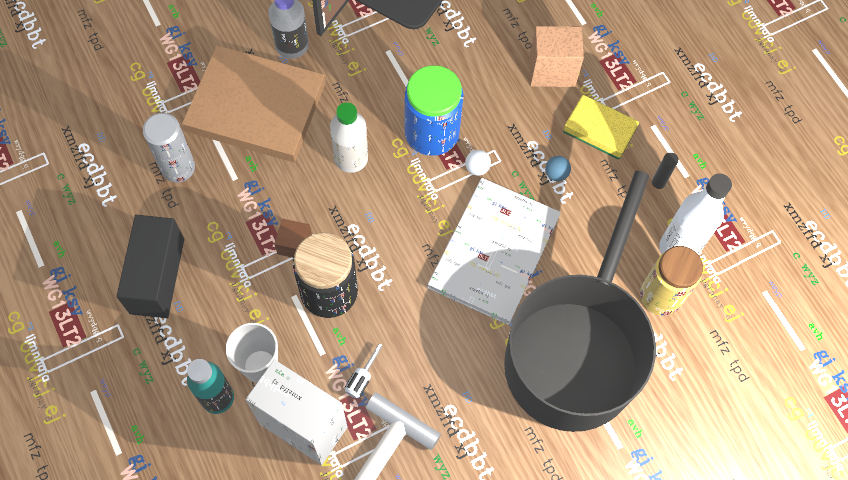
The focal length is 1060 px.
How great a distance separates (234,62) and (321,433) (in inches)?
25.84

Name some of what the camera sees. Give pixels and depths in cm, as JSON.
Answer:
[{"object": "block", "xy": [290, 237], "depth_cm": 157.6}, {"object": "hammer", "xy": [394, 435], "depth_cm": 148.5}]

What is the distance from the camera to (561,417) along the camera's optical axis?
1443 mm

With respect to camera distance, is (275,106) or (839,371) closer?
(839,371)

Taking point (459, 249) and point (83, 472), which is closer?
point (83, 472)

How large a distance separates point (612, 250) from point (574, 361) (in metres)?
0.179

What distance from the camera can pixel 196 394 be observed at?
1420 mm

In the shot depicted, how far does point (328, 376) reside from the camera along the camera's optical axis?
154.1 cm

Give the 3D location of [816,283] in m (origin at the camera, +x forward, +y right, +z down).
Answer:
(1.610, 0.595, 0.066)

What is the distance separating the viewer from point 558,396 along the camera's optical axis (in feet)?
5.027

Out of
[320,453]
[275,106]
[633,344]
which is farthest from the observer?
[275,106]

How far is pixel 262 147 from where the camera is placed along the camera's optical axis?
1.652 meters

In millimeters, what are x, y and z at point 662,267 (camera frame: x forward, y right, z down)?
(1473, 331, 38)

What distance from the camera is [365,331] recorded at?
1.568 metres

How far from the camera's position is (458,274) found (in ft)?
5.200

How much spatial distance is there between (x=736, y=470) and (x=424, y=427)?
0.445m

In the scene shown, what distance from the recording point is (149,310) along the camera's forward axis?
1.540 m

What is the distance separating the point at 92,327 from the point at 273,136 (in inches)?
15.58
